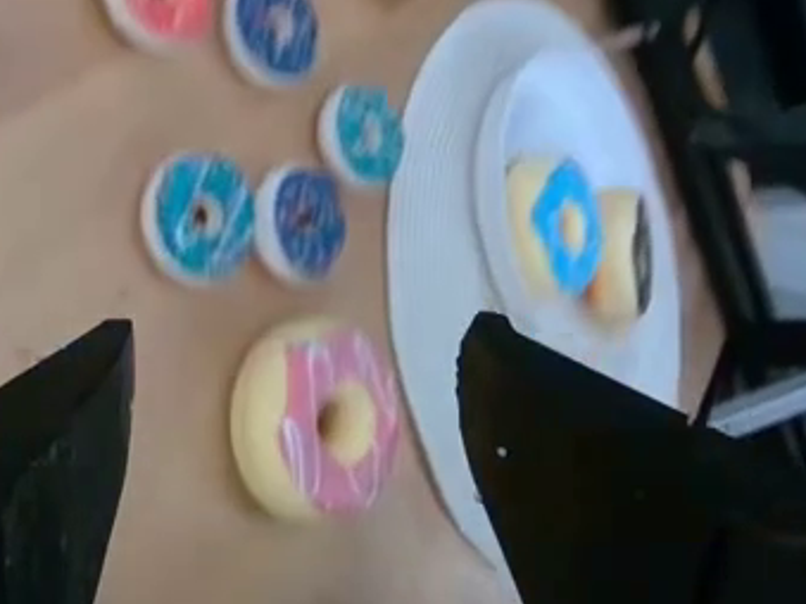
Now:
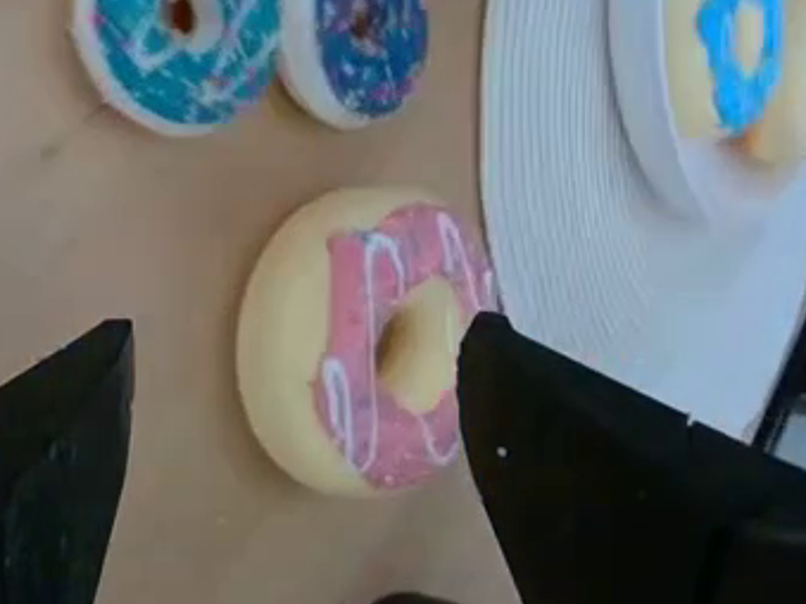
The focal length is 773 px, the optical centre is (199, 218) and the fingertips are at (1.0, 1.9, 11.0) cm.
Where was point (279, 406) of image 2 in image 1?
[256, 450]
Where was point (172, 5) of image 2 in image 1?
[196, 210]
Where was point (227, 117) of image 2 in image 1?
[225, 273]
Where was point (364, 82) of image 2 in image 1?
[306, 253]
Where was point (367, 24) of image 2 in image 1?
[307, 220]
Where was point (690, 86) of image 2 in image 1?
[533, 259]
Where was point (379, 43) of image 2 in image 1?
[315, 231]
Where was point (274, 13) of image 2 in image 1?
[252, 213]
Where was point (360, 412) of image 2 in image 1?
[308, 456]
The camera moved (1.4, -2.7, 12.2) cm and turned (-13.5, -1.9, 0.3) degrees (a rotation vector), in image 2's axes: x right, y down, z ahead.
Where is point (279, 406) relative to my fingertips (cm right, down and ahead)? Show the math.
In image 1: (256, 450)
Lens distortion: small
With the camera's turn undone = (256, 450) rotated by (13.5, 1.9, -0.3) degrees = (280, 261)
Disparity in y = 261 - 406 = -145 px
Pixels from centre = 261 - 218 = 43 px
Depth = (focal length * move down - pixels from centre * move ahead) / disparity = (773 * (-2.7) - 43 * 12.2) / (-145) = (-2087.1 - 524.6) / (-145) = -2611.7 / (-145) = 18.0 cm
Right of the camera = (x - centre x) * depth / focal length = (279 - 199) * 18.0 / 773 = 1.9 cm
Down from the camera = (y - centre y) * depth / focal length = (406 - 218) * 18.0 / 773 = 4.4 cm
From the fingertips = (right, down, depth) - fingertips = (1.9, 4.4, 18.0) - (1.0, 1.9, 11.0) = (0.9, 2.5, 7.0) cm
Is that point where the fingertips would close? no
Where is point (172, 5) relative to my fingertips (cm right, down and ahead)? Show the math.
In image 1: (196, 210)
Lens distortion: small
With the camera's turn undone = (196, 210) rotated by (13.5, 1.9, -0.3) degrees = (222, 24)
Disparity in x = 222 - 172 = 50 px
Pixels from centre = 222 - 199 = 23 px
Depth = (focal length * move right - pixels from centre * move ahead) / disparity = (773 * 1.4 - 23 * 12.2) / 50 = (1082.2 - 280.6) / 50 = 801.6 / 50 = 16.0 cm
Right of the camera = (x - centre x) * depth / focal length = (172 - 199) * 16.0 / 773 = -0.6 cm
Down from the camera = (y - centre y) * depth / focal length = (5 - 218) * 16.0 / 773 = -4.4 cm
From the fingertips = (right, down, depth) - fingertips = (-0.6, -4.4, 16.0) - (1.0, 1.9, 11.0) = (-1.6, -6.3, 5.0) cm
Is that point where the fingertips would close? no
